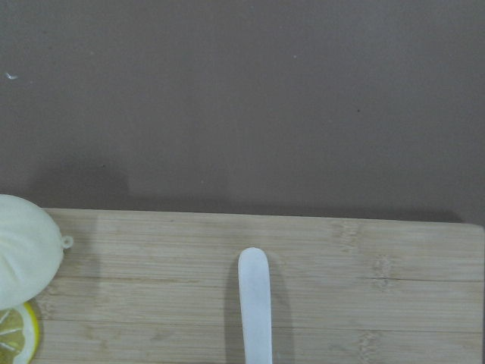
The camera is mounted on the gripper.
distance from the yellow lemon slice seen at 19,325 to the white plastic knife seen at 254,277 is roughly 0.135 meters
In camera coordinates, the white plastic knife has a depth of 0.198 meters.
